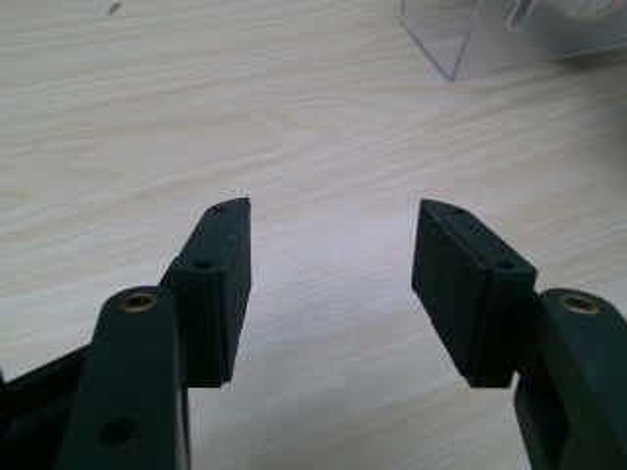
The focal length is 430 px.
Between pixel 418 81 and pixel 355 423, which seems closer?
pixel 355 423

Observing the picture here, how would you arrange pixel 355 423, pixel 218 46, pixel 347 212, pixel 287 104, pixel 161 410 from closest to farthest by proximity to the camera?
1. pixel 161 410
2. pixel 355 423
3. pixel 347 212
4. pixel 287 104
5. pixel 218 46

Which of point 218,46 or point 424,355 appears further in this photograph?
point 218,46

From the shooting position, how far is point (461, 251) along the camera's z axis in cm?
8.5

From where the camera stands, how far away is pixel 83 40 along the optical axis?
244 mm

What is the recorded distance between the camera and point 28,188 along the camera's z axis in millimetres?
183

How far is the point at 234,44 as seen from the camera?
248 mm

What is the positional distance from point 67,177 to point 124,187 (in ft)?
0.090

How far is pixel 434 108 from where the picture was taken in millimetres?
225

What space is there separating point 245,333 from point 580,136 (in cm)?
19.5

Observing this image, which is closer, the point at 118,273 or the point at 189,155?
the point at 118,273

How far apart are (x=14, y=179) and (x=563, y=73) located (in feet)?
0.960

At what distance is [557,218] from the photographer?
7.41 inches

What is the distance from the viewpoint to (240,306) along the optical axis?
0.095 metres

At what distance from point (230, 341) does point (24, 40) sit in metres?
0.258

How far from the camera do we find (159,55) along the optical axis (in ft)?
0.784

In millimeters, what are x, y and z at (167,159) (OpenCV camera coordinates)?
(-68, -35, 196)

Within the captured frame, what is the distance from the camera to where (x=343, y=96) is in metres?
0.226

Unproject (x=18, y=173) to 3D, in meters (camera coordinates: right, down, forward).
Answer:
(-0.133, -0.028, 0.187)

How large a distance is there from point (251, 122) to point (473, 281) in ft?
0.523

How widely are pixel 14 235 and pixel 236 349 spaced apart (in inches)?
5.29

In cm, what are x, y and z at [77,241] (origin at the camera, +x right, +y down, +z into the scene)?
(-9.6, 0.3, 16.9)

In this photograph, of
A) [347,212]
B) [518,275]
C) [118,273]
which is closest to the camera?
[518,275]
